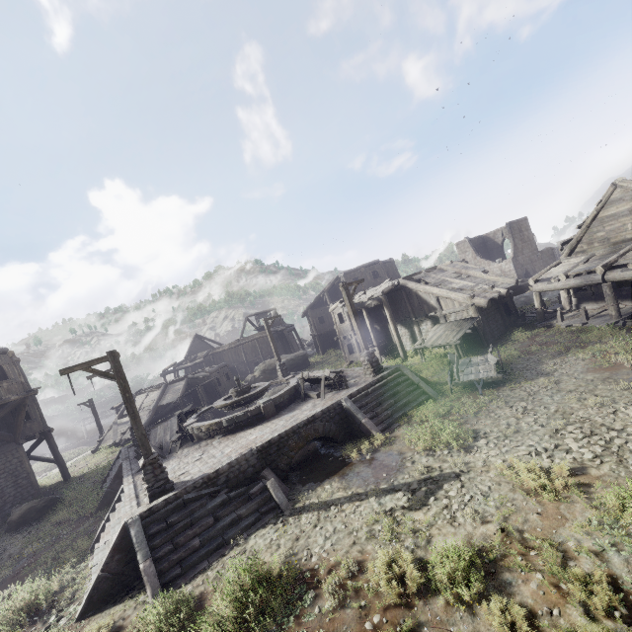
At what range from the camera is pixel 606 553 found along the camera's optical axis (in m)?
5.20

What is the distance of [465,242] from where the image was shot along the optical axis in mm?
39031

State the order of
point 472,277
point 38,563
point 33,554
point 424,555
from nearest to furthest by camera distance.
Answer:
point 424,555, point 38,563, point 33,554, point 472,277

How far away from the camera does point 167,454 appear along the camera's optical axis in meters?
14.3

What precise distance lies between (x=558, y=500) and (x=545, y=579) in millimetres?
2015

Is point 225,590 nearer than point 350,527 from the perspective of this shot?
Yes

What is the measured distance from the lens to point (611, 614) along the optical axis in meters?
4.46

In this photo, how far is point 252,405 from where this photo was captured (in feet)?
52.4

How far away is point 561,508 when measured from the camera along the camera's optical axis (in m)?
6.33

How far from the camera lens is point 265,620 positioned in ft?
19.2

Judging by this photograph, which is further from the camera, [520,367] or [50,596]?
[520,367]

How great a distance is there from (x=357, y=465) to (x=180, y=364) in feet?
138

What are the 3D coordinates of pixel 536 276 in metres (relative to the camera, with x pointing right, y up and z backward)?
(13.53, 2.45, -19.38)

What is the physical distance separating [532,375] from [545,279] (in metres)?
31.6

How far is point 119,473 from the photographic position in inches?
602

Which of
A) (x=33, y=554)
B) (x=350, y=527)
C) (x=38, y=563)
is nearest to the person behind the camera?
(x=350, y=527)

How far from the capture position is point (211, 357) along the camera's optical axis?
4488 cm

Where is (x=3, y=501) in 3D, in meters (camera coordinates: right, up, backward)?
(-18.07, -10.70, -18.27)

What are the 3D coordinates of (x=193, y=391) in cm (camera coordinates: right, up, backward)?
(-1252, -769, -3219)

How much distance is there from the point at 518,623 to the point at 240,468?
8090 mm

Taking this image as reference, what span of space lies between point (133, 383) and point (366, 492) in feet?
252

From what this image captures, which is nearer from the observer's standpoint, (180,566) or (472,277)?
(180,566)

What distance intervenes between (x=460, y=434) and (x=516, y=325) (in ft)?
47.5
